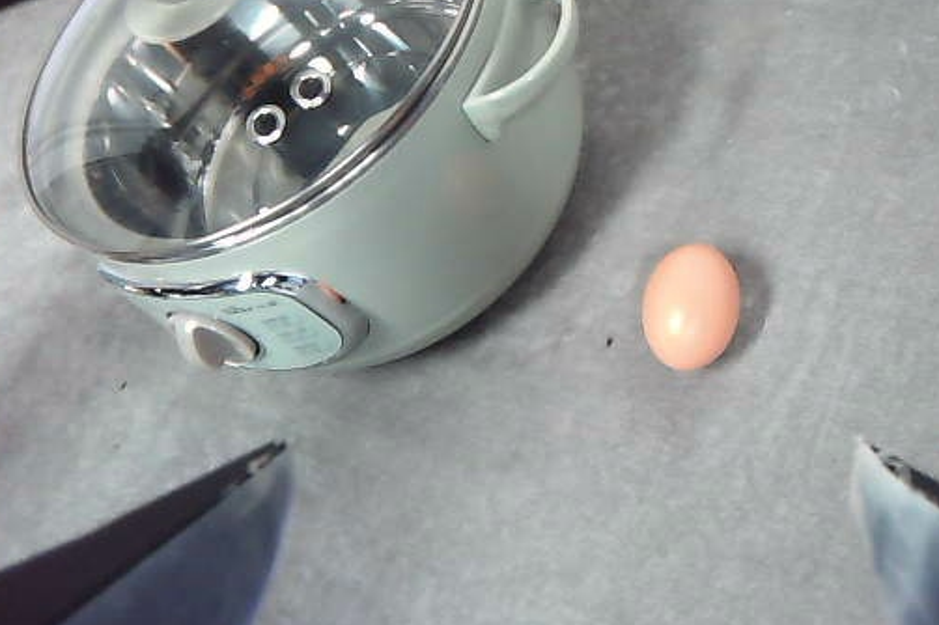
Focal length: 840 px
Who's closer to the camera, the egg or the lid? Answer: the egg
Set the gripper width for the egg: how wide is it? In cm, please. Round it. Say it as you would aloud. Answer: four centimetres
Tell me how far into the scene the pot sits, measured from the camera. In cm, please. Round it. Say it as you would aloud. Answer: thirty-five centimetres
